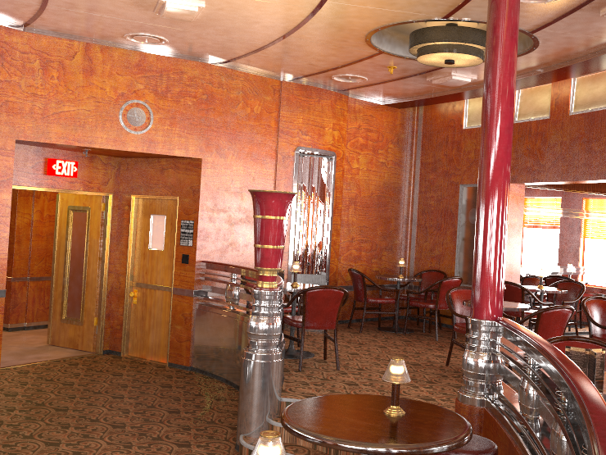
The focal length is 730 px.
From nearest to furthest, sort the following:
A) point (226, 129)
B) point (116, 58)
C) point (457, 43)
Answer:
point (457, 43), point (116, 58), point (226, 129)

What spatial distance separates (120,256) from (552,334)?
17.6ft

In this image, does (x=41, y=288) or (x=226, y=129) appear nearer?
(x=226, y=129)

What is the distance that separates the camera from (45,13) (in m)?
6.93

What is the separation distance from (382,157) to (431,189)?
0.89 meters

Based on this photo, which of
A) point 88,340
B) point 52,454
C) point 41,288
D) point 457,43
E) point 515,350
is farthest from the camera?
point 41,288

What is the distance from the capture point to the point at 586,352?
3.44 metres

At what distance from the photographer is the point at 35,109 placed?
7.60m

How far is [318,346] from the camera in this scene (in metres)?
8.23

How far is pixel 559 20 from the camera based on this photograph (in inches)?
234

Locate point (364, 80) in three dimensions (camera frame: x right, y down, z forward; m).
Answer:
(0.78, -1.84, 9.04)

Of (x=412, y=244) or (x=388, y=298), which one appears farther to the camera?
(x=412, y=244)

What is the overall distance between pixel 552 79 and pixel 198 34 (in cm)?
393

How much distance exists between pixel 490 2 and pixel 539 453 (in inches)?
110

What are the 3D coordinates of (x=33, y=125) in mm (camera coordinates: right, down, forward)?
(-2759, -1054, 7594)

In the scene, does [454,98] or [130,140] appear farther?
[454,98]

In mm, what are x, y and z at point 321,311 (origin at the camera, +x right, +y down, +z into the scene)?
(176, 794, 6866)

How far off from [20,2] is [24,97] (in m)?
1.19

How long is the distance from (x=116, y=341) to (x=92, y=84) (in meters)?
3.23

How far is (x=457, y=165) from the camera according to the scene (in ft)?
33.7

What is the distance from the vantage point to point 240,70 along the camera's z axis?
28.7 feet

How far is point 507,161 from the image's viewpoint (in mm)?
4557

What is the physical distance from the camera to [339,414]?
3247 millimetres
